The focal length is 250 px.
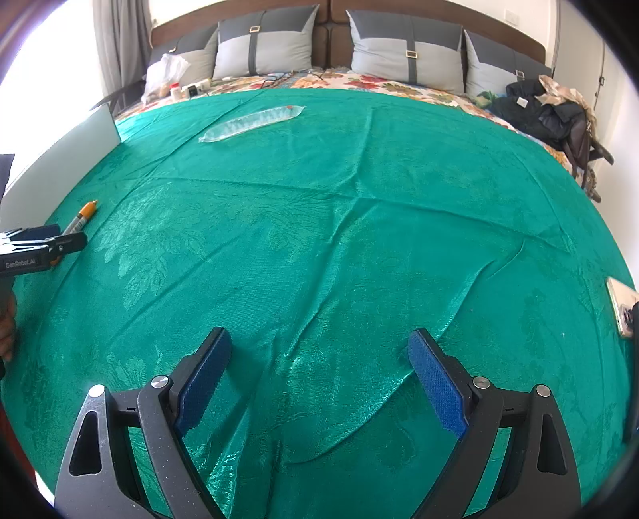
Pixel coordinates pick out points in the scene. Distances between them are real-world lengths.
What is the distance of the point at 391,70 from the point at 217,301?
1.18 m

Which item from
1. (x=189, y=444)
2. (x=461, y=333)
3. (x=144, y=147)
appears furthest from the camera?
(x=144, y=147)

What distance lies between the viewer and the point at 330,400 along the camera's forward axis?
0.10 metres

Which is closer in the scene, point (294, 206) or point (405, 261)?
point (405, 261)

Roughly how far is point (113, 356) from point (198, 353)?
0.270 feet

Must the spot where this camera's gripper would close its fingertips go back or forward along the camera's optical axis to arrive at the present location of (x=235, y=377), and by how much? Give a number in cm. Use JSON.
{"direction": "back", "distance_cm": 2.4}

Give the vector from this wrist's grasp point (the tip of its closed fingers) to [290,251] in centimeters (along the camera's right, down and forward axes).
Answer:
(-1.7, -4.5, 2.2)

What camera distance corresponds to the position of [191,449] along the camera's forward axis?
0.264 feet

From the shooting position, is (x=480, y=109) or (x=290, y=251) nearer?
(x=290, y=251)

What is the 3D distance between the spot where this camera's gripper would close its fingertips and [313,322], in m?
0.01

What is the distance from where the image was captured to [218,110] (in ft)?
1.17

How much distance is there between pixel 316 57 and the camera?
0.93 m

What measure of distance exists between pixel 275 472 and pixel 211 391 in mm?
46

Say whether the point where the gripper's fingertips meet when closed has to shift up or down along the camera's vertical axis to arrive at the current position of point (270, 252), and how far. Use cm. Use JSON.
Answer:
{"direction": "up", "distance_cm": 4.4}

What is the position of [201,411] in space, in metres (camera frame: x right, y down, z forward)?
(-0.041, 0.053, 0.071)

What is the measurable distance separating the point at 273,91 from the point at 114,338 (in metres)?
0.50

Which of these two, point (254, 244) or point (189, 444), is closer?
point (189, 444)

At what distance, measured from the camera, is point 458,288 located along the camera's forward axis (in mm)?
131

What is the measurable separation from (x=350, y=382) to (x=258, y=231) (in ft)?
0.36

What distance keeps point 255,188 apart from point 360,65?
43.46 inches

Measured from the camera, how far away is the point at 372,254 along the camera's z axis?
0.487 ft

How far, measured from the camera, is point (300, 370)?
0.11 metres

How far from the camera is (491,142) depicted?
11.01 inches

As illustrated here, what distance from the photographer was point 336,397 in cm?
10.0

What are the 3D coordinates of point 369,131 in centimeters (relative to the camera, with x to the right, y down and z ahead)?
(6.4, -16.2, 26.3)

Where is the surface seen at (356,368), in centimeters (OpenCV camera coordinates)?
(1.9, 4.8, 10.8)

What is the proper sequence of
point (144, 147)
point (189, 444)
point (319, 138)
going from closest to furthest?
point (189, 444) → point (319, 138) → point (144, 147)
